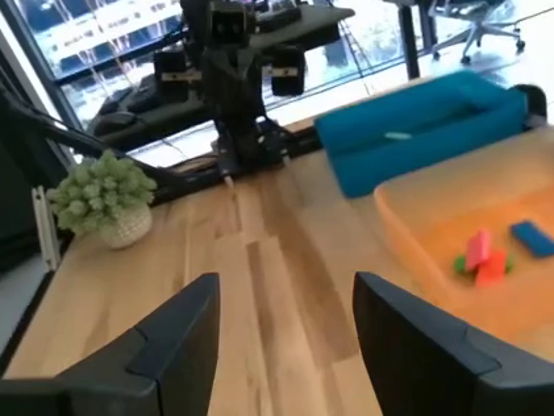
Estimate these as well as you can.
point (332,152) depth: 72.7 cm
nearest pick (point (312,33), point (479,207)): point (479,207)
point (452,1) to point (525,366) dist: 372.5 cm
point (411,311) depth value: 8.4 cm
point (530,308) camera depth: 33.5 cm
